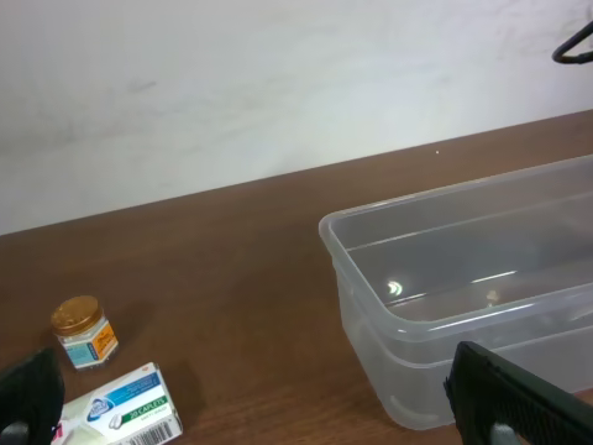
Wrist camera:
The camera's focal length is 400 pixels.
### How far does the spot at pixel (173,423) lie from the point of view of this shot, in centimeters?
About 25.2 centimeters

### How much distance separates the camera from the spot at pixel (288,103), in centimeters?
About 58.5 centimeters

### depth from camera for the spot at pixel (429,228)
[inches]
About 13.0 inches

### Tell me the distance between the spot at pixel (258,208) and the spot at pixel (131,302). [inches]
About 8.4 inches

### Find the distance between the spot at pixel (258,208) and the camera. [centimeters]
About 54.2 centimeters

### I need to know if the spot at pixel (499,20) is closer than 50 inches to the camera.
Yes

